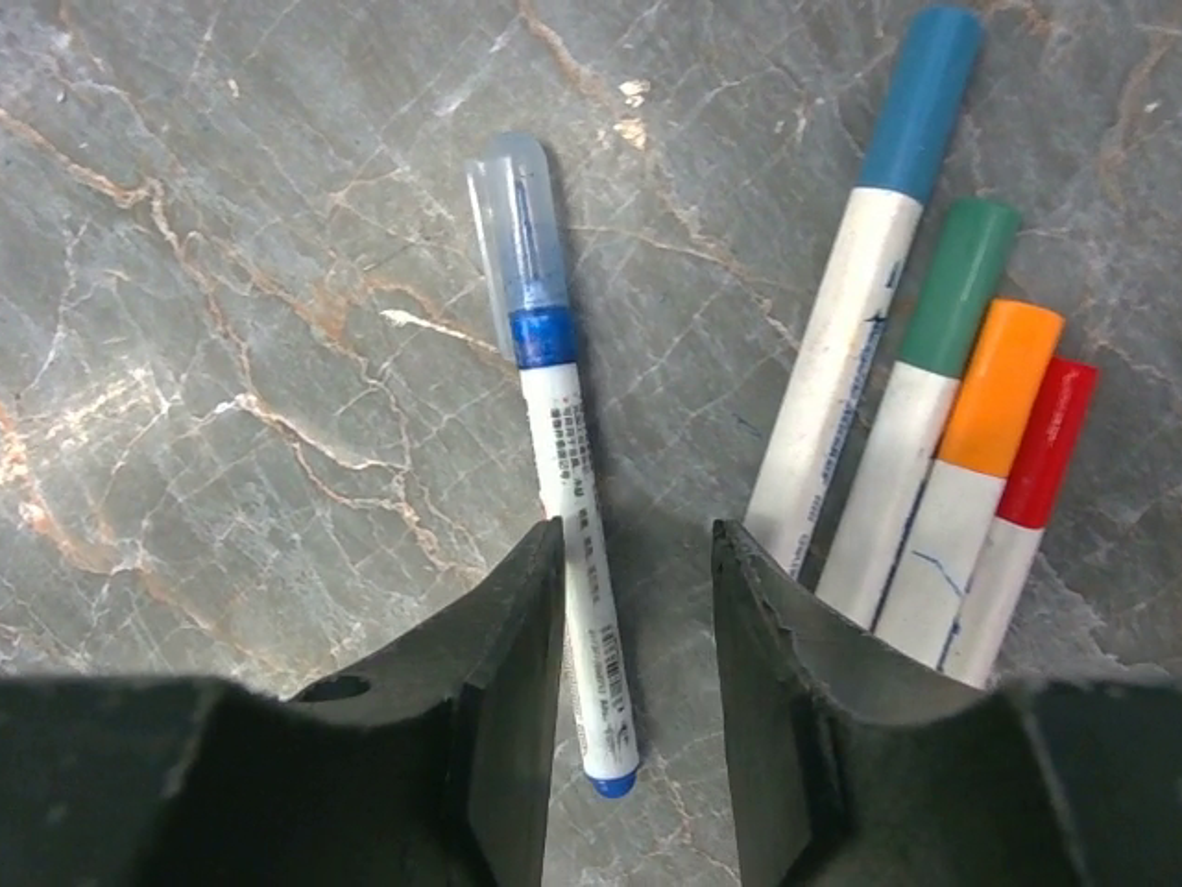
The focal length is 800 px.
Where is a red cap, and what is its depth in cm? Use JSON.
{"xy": [1057, 416], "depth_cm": 13.9}
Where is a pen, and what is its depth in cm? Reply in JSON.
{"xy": [506, 185], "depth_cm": 15.3}
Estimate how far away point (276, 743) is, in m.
0.038
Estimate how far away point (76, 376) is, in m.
0.179
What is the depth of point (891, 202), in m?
0.136
